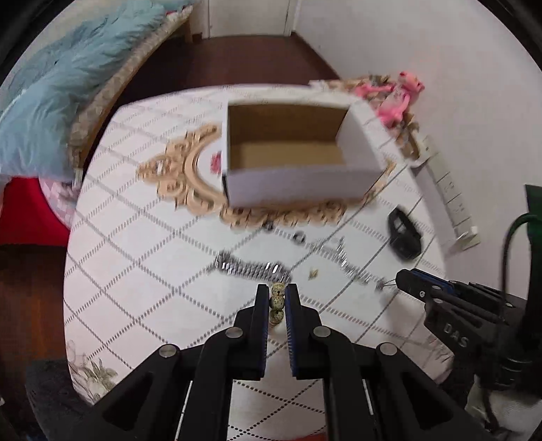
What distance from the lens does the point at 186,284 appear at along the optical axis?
0.21 meters

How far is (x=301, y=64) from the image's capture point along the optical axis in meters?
1.33

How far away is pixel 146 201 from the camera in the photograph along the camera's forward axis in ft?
0.82

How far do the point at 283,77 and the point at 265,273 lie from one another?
1391 millimetres

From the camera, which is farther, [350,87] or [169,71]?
[169,71]

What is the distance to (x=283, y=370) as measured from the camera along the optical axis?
182 mm

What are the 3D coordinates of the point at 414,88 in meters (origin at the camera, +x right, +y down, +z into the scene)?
(0.538, -0.516, 0.574)

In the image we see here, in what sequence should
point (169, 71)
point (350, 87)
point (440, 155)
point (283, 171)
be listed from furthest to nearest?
point (169, 71) > point (350, 87) > point (440, 155) > point (283, 171)

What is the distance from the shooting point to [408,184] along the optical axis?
307 mm

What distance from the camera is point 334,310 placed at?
214 mm

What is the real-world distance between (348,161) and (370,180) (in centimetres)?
7.1

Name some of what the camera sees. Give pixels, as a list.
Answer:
- bead bracelet (277, 304)

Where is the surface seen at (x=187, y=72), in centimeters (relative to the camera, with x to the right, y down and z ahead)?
(-58.3, -103.7, 116.4)

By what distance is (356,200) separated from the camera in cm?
27.8

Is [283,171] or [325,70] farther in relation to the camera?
[325,70]

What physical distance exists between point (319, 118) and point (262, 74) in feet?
4.04

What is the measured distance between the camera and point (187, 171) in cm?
27.3

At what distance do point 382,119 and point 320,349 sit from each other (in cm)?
89.7
